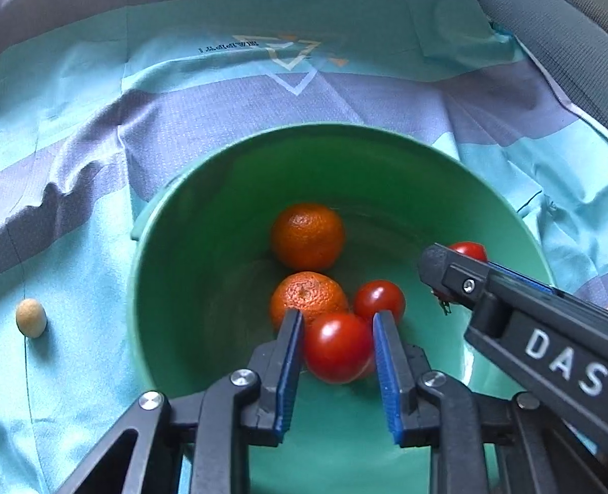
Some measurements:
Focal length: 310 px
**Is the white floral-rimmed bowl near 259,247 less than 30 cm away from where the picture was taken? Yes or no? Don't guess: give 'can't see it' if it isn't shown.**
can't see it

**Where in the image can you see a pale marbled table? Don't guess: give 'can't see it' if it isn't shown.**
can't see it

**Find the round green plastic bowl and give the pixel. Don't guess: give 'can't see it' if it isn't shown.**
178,233

**Point to any oranges. Don't guess: give 'can't see it' if it isn't shown.**
308,236

